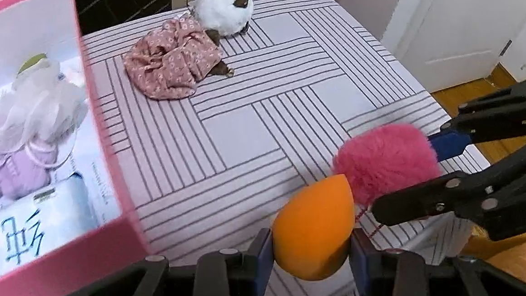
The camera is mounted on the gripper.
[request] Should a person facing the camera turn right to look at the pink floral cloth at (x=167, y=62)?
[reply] yes
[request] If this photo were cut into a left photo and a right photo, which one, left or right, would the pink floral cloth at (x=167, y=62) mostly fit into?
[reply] left
